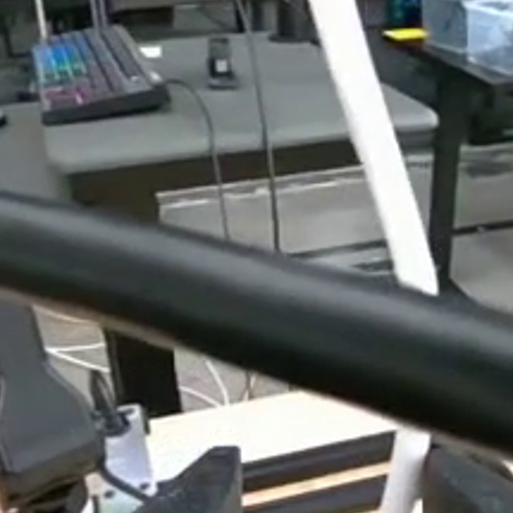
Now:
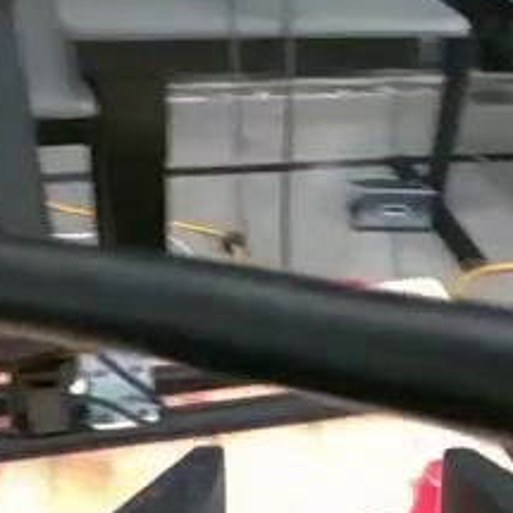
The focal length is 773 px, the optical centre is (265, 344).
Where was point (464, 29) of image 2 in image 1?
[433, 121]
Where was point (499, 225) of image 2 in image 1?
[508, 292]
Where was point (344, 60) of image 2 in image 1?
[323, 162]
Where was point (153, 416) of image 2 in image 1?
out of view
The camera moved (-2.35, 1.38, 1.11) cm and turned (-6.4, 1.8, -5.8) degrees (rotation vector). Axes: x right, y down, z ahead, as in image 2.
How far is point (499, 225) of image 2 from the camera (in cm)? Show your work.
In image 1: (508, 292)
Lens distortion: small
With the camera's turn undone = (508, 292) rotated by (6.4, -1.8, 5.8) degrees = (493, 229)
Disparity in x = 493 - 499 = -6 px, too small to triangulate
Depth by eye ≈ 256.2 cm
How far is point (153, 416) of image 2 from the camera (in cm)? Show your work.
In image 1: out of view, so can't triangulate
Depth by eye ≈ 62.3 cm
